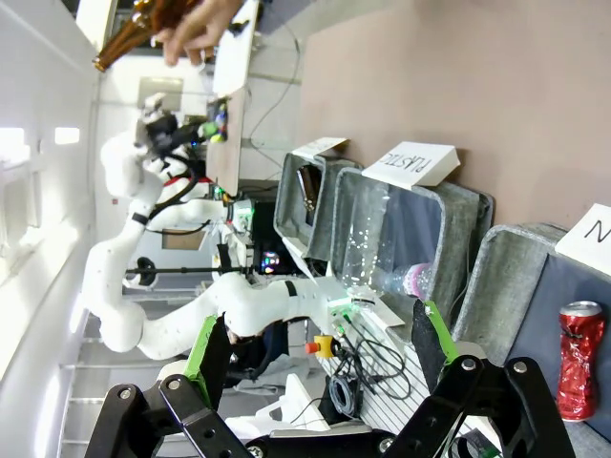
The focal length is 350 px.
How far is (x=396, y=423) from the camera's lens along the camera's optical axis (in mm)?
823

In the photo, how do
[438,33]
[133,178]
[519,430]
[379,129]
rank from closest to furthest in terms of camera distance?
[519,430], [438,33], [379,129], [133,178]

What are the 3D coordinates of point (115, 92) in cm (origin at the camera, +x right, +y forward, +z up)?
(-309.7, 474.7, 233.2)

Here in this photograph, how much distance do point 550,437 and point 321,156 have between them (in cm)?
74.6

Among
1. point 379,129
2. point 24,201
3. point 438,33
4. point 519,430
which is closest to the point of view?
point 519,430

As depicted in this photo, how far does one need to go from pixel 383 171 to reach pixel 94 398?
3649mm

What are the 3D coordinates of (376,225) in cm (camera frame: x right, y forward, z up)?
(13.7, 66.8, 1.9)

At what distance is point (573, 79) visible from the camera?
0.966 feet

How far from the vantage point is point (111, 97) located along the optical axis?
474.9 cm

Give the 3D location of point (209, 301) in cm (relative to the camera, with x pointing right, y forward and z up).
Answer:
(-26.5, 92.8, -18.1)

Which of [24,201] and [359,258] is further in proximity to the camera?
[24,201]

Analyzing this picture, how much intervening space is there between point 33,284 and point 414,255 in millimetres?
3273

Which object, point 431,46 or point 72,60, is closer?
point 431,46

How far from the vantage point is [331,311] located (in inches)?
39.12

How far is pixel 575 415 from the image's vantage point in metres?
0.253

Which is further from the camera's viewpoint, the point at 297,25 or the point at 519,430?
the point at 297,25

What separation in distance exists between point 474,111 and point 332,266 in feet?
1.289

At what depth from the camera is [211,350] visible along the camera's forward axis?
126mm

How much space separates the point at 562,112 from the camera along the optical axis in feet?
1.040

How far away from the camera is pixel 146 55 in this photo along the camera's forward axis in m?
4.764

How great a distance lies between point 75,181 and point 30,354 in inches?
103.29

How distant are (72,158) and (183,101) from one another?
7.012 ft

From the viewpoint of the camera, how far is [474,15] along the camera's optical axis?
0.418 metres
